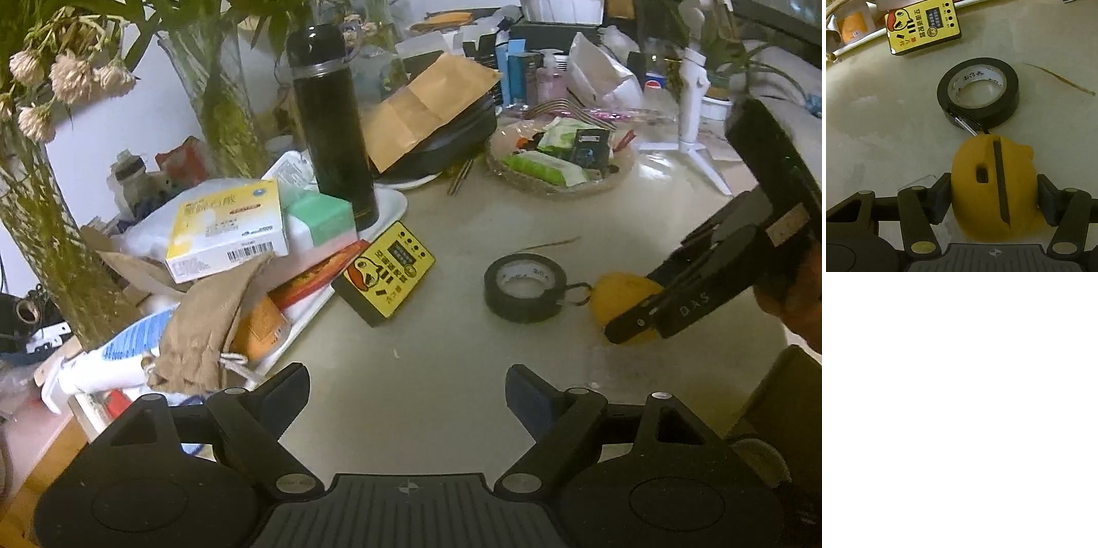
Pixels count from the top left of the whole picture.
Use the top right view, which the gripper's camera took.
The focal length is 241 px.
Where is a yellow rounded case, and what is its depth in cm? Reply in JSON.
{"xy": [995, 187], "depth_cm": 11.3}
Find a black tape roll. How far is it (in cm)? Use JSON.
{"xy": [978, 91], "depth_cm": 22.7}
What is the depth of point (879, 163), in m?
0.197
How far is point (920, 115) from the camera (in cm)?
22.1
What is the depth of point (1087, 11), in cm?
28.9
